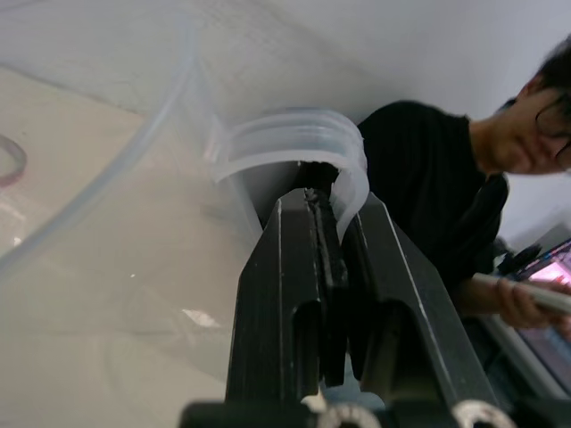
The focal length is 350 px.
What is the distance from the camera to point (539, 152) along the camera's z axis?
636mm

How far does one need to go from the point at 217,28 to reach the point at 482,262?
80.0 centimetres

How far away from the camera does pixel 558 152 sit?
609 millimetres

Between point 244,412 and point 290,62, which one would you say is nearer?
point 244,412

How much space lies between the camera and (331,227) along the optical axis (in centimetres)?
6.9

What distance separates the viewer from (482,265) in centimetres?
87.3

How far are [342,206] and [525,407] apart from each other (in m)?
0.046

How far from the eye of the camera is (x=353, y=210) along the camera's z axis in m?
0.070

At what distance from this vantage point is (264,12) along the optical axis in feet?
1.761

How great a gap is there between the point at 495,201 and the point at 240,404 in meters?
0.933

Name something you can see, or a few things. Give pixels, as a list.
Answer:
- person [428, 192]

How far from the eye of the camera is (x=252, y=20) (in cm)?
53.5

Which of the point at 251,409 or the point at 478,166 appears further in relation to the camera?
the point at 478,166

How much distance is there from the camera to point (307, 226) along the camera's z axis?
0.067 m

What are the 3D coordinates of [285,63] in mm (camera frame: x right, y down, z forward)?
(2, -257, 617)

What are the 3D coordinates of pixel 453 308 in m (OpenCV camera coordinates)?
(0.029, 0.017, 0.061)
